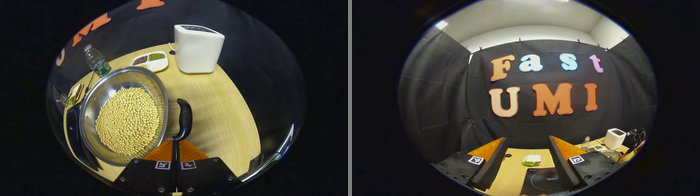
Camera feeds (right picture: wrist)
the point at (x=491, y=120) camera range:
761 millimeters
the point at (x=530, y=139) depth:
690 millimeters
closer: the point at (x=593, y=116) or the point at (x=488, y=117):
the point at (x=593, y=116)
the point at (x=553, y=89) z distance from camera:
661 millimeters
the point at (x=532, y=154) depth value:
577 millimeters
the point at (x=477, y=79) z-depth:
809 millimeters
